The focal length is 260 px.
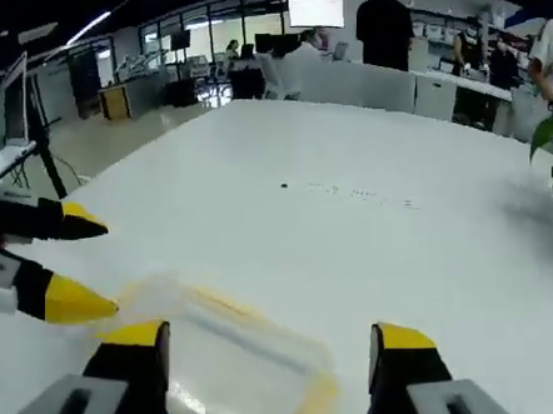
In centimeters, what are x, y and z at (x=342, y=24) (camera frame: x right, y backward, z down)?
(71.6, -222.8, -191.7)

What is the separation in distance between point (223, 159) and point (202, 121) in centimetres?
35.5

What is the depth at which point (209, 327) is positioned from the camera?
247 mm

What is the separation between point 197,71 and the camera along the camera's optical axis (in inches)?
178.30

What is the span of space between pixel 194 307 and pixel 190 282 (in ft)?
0.12

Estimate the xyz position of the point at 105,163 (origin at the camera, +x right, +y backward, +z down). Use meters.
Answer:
(-1.969, -2.551, -0.492)

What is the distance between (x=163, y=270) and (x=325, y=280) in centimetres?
20.3

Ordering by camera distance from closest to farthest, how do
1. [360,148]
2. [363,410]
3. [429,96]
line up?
[363,410] < [360,148] < [429,96]

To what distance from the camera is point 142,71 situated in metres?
4.14

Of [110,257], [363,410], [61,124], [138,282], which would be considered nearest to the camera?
[363,410]

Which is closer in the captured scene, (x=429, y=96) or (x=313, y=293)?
(x=313, y=293)

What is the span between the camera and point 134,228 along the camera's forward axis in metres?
0.39

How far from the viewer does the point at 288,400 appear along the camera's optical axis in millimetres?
181

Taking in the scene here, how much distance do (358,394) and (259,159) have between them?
1.553 ft

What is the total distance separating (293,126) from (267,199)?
367mm

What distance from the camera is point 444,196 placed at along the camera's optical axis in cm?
40.0

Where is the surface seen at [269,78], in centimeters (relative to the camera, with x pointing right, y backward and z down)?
(-5.3, -208.8, -111.6)

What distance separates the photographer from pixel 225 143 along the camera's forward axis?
655 millimetres

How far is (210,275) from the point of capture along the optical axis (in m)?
0.30

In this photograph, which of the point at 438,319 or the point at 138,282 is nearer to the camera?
the point at 438,319

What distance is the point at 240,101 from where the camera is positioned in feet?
3.44

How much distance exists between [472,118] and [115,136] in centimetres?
503.1
